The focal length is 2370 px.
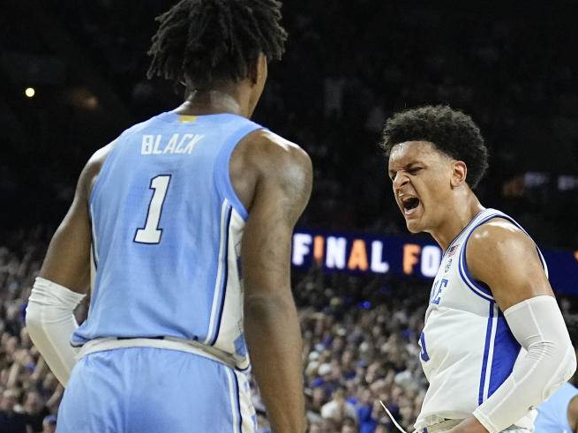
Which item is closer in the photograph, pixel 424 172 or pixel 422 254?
pixel 424 172

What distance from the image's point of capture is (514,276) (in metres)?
7.11

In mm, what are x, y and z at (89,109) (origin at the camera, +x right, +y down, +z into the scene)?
(-3968, -2124, 47158)

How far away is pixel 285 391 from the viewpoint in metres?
5.46

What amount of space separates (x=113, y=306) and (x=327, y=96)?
4509 centimetres

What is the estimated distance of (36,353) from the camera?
25341mm

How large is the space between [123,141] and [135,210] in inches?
12.7

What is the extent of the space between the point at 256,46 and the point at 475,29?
51.6 metres

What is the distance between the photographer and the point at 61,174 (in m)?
43.4

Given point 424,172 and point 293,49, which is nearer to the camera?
point 424,172

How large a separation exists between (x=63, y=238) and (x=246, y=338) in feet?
2.59

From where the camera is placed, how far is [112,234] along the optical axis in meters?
5.82

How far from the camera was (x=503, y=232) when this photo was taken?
7.30 meters

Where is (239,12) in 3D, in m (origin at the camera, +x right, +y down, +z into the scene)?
(-0.13, -0.53, 6.17)

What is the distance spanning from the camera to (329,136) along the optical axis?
48.6m

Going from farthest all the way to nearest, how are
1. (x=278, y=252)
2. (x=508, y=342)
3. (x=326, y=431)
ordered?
(x=326, y=431) > (x=508, y=342) > (x=278, y=252)

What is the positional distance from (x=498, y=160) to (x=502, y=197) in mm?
966

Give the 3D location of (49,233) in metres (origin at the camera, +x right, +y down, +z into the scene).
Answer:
(-3.92, 0.27, 38.79)

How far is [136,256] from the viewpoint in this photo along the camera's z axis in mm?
5679

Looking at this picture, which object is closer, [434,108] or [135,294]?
[135,294]

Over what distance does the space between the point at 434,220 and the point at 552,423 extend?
7.97 ft

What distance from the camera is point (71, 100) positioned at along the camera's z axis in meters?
47.4

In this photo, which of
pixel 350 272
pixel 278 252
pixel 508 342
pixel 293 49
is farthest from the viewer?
pixel 293 49
